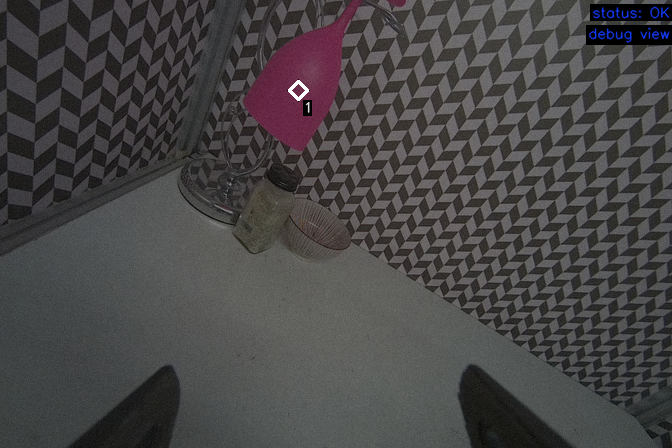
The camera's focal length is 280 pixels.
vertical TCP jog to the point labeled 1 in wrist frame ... 0.070 metres up
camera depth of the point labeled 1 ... 0.269 metres
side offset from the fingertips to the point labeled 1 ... 0.009 metres left
